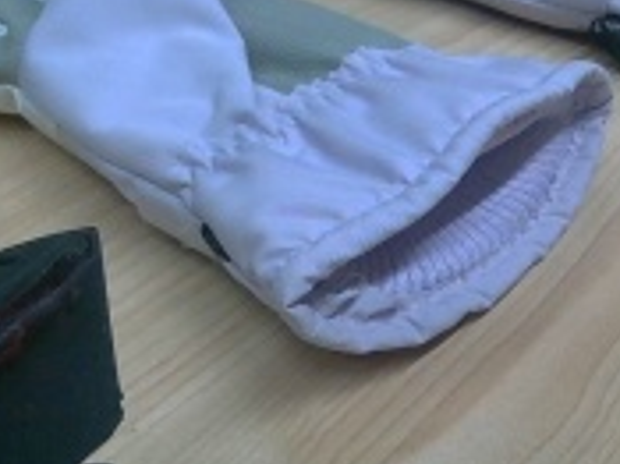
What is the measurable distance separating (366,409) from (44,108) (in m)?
0.121

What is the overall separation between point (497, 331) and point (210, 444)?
67mm

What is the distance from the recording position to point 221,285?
0.192 metres

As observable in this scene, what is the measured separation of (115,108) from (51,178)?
4.3cm

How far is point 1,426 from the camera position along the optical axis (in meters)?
0.073

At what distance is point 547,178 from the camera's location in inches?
7.67

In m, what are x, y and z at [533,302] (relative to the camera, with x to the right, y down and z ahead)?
(0.054, 0.017, 0.179)

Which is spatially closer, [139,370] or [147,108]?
[139,370]

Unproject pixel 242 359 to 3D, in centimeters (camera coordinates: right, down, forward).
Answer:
(-1.4, 2.8, 17.2)

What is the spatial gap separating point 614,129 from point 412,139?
9.7 cm

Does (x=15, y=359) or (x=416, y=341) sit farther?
(x=416, y=341)

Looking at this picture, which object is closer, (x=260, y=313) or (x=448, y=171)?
(x=448, y=171)

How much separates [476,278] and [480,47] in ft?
0.450

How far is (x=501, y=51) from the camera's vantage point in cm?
28.2

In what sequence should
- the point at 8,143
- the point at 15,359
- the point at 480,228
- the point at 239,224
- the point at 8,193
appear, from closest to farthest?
the point at 15,359, the point at 239,224, the point at 480,228, the point at 8,193, the point at 8,143

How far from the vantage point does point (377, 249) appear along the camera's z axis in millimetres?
168

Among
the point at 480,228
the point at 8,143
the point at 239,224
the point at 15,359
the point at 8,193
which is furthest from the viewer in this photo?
the point at 8,143

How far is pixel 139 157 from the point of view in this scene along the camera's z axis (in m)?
0.191

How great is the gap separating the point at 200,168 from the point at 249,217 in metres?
0.029

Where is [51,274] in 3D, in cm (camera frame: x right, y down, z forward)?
(-2.6, 0.4, 8.2)

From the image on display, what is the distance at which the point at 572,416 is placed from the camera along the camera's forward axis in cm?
15.2

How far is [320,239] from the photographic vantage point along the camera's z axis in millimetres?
152

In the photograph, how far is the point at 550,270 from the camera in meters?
0.187
